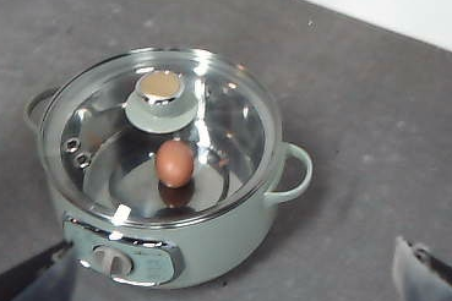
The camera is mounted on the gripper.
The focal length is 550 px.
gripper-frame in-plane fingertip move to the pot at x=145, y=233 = left 9.0 cm, down 17.2 cm
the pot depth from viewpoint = 48.4 cm
